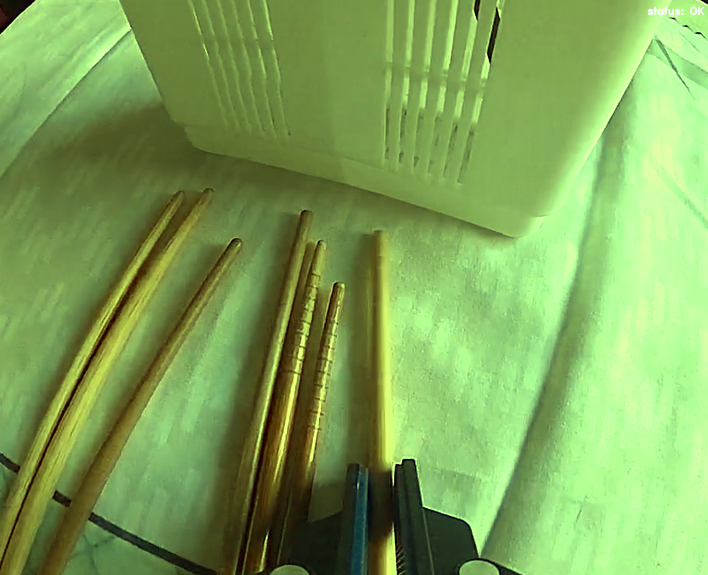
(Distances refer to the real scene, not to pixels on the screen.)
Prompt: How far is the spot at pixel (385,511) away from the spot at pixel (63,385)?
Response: 10.5 cm.

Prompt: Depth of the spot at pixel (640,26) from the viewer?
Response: 7.3 cm.

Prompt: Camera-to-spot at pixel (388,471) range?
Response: 11.9 cm.

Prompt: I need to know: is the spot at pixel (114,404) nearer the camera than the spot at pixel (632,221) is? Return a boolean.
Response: True

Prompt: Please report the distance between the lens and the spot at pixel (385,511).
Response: 11.2 cm.

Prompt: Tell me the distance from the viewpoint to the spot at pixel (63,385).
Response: 13.4 cm.

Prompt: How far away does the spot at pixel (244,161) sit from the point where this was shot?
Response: 17.2 cm.

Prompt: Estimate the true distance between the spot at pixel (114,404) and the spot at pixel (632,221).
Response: 18.4 cm.

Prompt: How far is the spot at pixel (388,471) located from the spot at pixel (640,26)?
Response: 11.7 cm.

